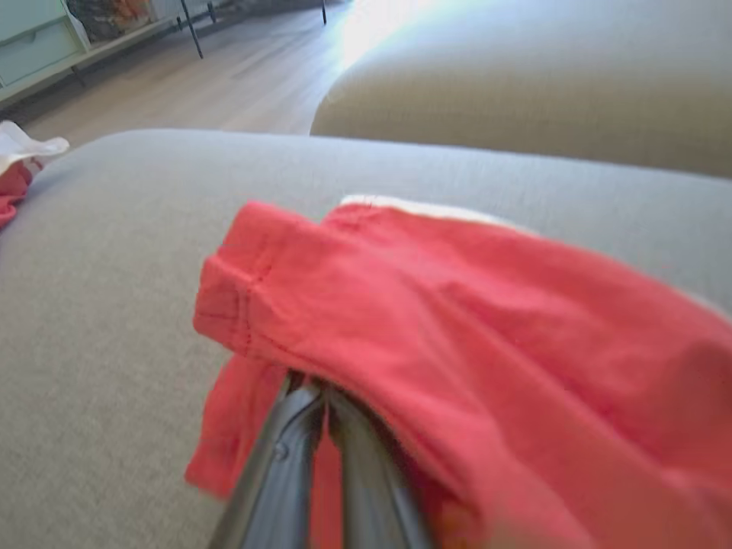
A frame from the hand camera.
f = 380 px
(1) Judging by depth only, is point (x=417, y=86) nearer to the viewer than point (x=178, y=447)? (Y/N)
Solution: N.
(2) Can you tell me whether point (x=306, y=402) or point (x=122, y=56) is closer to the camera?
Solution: Point (x=306, y=402).
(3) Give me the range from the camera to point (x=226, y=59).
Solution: About 181.7 cm.
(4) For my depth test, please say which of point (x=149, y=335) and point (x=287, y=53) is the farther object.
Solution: I'd go with point (x=287, y=53).
